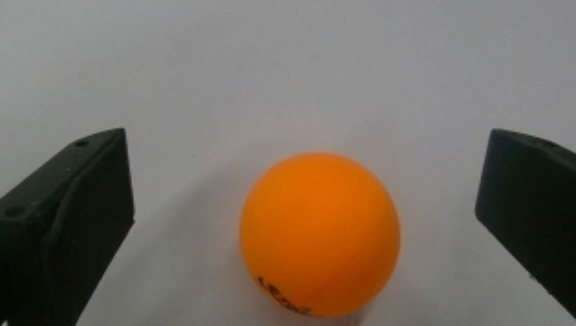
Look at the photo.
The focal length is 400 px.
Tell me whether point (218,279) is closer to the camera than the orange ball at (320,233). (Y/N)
N
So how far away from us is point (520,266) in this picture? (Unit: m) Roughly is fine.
0.13
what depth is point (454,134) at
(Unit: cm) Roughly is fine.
15
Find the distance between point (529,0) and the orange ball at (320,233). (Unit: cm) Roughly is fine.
16
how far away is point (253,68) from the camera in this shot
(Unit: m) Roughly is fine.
0.15
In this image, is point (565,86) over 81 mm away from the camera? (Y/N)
Y
